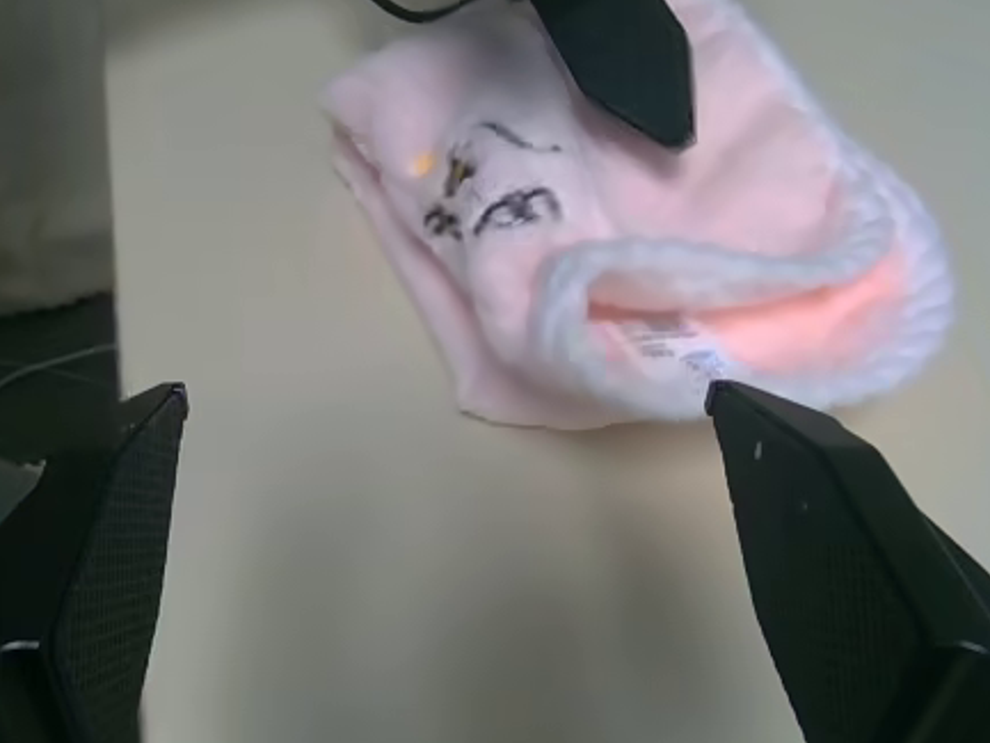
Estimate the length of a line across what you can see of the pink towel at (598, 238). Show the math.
Physical size ≈ 12.2 cm
Endpoints: (431, 324), (828, 120)
Size in the image = √((828 - 431)² + (324 - 120)²) = 446 px
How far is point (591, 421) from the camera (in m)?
0.230
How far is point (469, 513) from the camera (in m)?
0.227
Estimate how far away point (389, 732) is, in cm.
19.3
